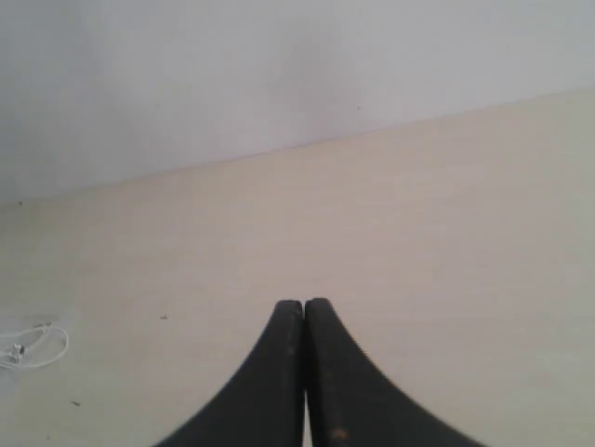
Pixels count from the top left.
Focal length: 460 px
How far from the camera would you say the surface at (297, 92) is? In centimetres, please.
74.3

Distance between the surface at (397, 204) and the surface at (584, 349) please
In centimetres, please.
26.2

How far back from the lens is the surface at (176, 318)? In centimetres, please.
48.4

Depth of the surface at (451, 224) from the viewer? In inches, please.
19.2

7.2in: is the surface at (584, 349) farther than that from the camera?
yes

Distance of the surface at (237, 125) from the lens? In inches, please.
31.6

